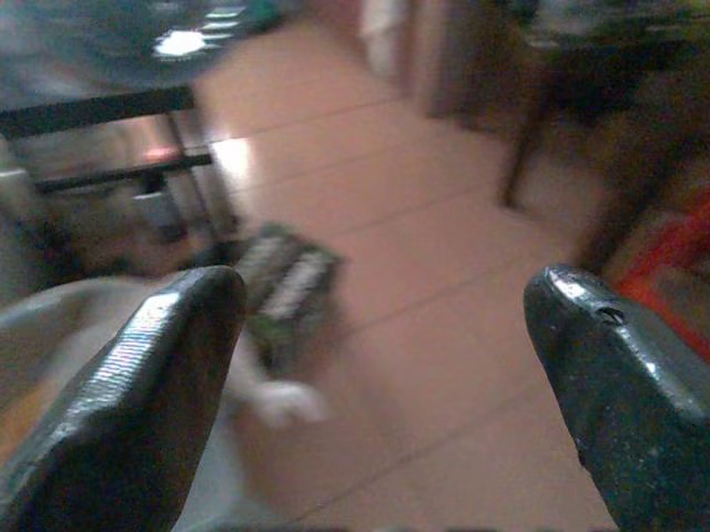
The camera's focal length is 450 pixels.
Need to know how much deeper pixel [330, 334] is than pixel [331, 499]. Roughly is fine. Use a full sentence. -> The extra depth of pixel [330, 334] over pixel [331, 499] is 19cm.
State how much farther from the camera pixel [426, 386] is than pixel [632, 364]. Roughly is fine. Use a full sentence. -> The depth offset of pixel [426, 386] relative to pixel [632, 364] is 81cm.
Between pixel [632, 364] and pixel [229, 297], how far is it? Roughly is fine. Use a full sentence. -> Going straight from pixel [229, 297] to pixel [632, 364] covers 7cm.
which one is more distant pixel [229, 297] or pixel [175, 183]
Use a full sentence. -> Between pixel [229, 297] and pixel [175, 183], the one lying at greater depth is pixel [175, 183].
